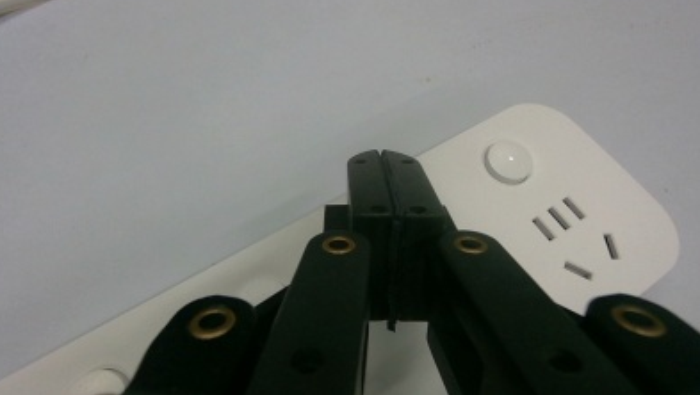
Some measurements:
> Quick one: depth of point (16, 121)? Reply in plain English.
In this image, the depth of point (16, 121) is roughly 6.5 inches.
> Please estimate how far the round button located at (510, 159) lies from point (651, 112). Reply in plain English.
The distance of the round button located at (510, 159) from point (651, 112) is about 4.2 inches.
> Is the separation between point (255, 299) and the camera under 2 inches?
nope
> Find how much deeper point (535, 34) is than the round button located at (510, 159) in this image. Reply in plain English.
Subtracting the depth of the round button located at (510, 159) from that of point (535, 34) gives 3.0 inches.
